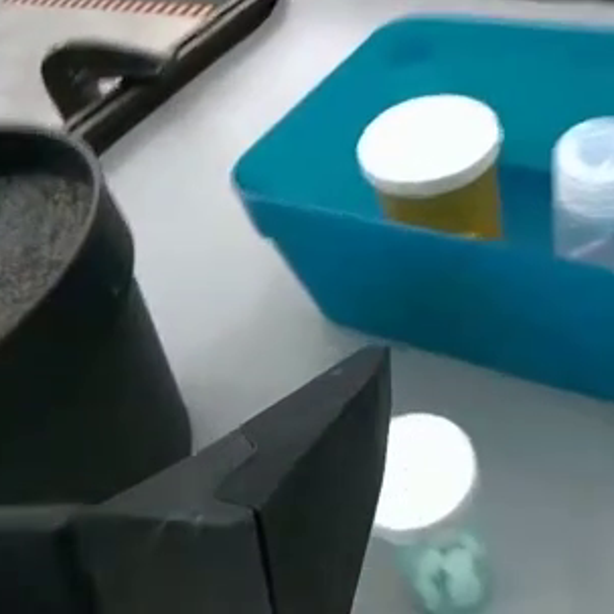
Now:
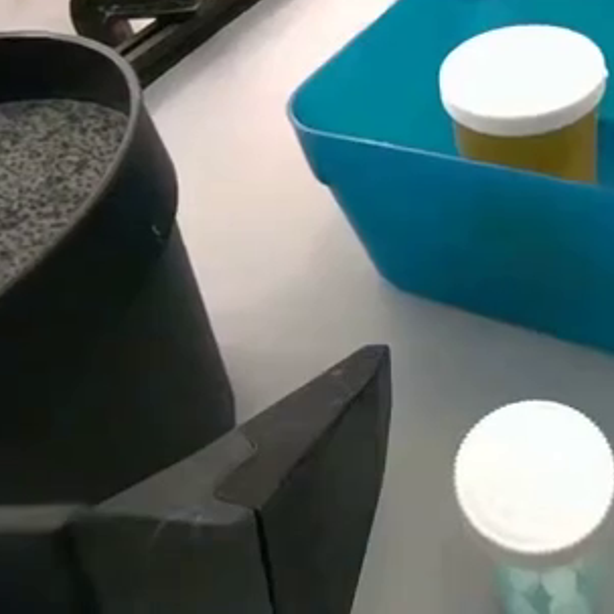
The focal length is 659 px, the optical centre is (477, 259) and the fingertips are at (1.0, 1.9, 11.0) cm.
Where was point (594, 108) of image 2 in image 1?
[491, 167]
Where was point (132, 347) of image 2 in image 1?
[98, 384]
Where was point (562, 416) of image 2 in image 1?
[434, 427]
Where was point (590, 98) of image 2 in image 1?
[485, 160]
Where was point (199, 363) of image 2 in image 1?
[159, 396]
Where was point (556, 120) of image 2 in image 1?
[457, 181]
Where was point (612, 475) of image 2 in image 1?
[472, 472]
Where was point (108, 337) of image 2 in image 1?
[78, 377]
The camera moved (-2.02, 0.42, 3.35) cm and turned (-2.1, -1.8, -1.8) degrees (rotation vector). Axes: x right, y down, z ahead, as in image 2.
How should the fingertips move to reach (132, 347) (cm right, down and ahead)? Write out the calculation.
In image 1: (98, 384)
Lens distortion: small
Corrected for the turn = (98, 384) rotated by (2.1, 1.8, 1.8) degrees = (124, 346)
Parallax in x = 124 - 132 = -8 px, too small to triangulate
Estimated depth ≈ 12.8 cm
Right of the camera = (x - centre x) * depth / focal length = (132 - 477) * 12.8 / 659 = -6.7 cm
Down from the camera = (y - centre y) * depth / focal length = (347 - 259) * 12.8 / 659 = 1.7 cm
Offset = (right, down, depth) - fingertips = (-6.7, 1.7, 12.8) - (1.0, 1.9, 11.0) = (-7.7, -0.2, 1.8) cm
If I closed now, would that point be between the fingertips? no
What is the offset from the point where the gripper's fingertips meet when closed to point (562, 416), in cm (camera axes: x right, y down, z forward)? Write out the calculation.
In image 1: (434, 427)
Lens distortion: small
Corrected for the turn = (434, 427) rotated by (2.1, 1.8, 1.8) degrees = (450, 400)
Parallax in x = 450 - 562 = -112 px
Pixels from centre = 450 - 477 = -27 px
Depth = (focal length * move right - pixels from centre * move ahead) / parallax = (659 * (-2.02) - (-27) * 3.35) / (-112) = (-1331.18 - (-90.45)) / (-112) = -1240.73 / (-112) = 11.1 cm
Right of the camera = (x - centre x) * depth / focal length = (562 - 477) * 11.1 / 659 = 1.4 cm
Down from the camera = (y - centre y) * depth / focal length = (416 - 259) * 11.1 / 659 = 2.6 cm
Offset = (right, down, depth) - fingertips = (1.4, 2.6, 11.1) - (1.0, 1.9, 11.0) = (0.4, 0.7, 0.1) cm
If I closed now, would that point be between the fingertips? yes
